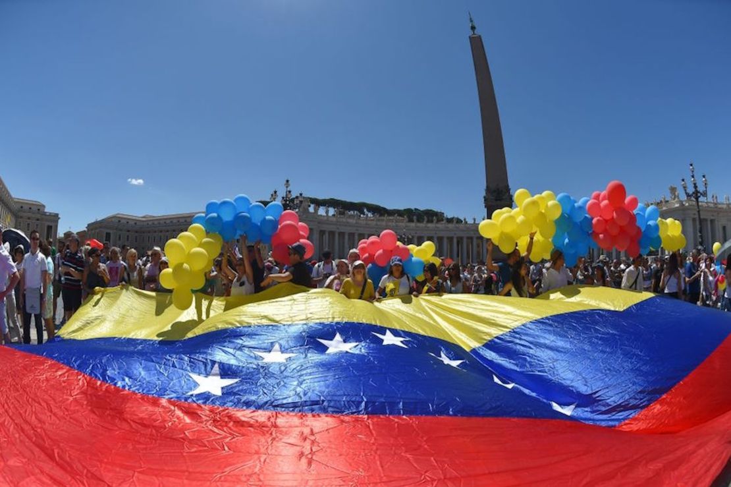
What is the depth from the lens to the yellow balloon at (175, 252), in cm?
483.2
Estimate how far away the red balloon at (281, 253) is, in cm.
572.3
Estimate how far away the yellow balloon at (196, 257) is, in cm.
475.8
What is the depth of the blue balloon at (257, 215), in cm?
570.7
